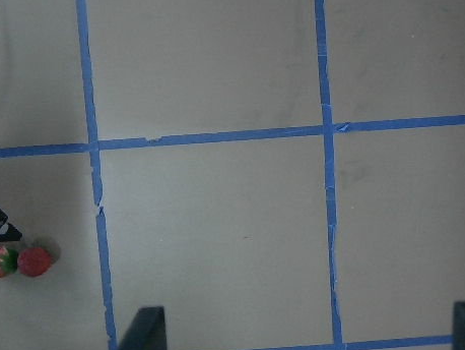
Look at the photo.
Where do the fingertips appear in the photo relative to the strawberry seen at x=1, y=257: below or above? Below.
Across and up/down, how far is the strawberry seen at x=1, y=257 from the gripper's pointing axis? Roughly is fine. Left 11 inches, down 3 inches.
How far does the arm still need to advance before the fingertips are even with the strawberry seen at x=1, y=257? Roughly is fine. Approx. 12 inches.
